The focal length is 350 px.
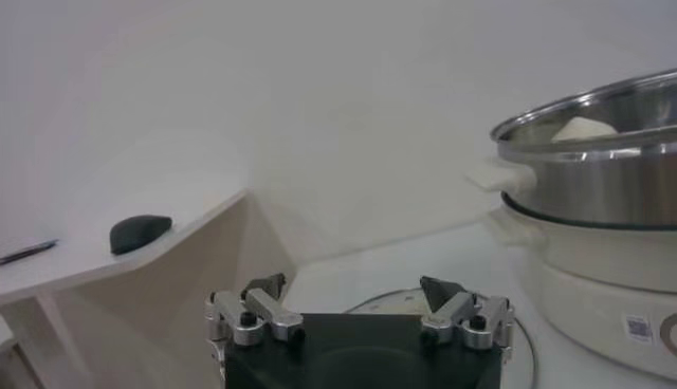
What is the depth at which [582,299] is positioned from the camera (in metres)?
0.332

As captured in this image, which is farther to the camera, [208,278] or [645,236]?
[208,278]

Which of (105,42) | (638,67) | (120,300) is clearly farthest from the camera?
(120,300)

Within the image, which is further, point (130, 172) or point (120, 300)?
point (120, 300)

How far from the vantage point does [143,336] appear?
3.065 feet

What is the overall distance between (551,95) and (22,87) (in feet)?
3.617

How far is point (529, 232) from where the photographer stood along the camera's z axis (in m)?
0.348

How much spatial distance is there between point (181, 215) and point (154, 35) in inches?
14.53

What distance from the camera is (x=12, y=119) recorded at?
0.800 metres

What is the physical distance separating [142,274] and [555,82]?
1.003 metres

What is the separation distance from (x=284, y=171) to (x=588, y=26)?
0.607m

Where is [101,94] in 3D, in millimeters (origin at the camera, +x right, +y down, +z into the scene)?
(-521, -221, 751)

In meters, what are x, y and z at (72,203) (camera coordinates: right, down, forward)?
(-0.657, 0.018, 0.846)

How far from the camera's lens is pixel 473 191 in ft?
2.265

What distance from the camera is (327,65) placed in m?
0.664

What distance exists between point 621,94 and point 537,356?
1.088 ft

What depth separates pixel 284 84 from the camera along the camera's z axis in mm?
687

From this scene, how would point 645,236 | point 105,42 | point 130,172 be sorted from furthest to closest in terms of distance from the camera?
point 130,172 → point 105,42 → point 645,236

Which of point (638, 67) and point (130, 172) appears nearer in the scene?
point (638, 67)

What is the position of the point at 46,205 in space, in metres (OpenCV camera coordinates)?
(-0.733, 0.024, 0.858)

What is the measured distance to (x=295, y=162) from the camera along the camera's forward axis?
73.1cm

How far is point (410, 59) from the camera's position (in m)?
0.639

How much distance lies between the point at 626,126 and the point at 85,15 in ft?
3.160
